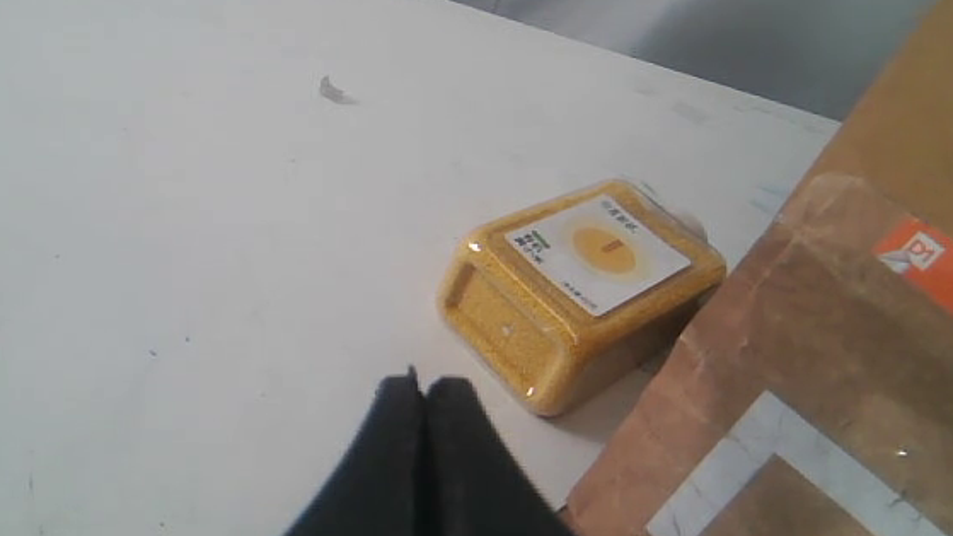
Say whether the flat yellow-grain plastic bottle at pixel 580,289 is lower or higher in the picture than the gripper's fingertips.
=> higher
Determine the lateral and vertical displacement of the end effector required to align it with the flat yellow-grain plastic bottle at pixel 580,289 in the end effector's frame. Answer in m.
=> 0.072m to the right, 0.091m down
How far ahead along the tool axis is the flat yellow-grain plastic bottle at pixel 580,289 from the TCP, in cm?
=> ~23.6cm
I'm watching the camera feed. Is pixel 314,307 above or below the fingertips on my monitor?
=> above
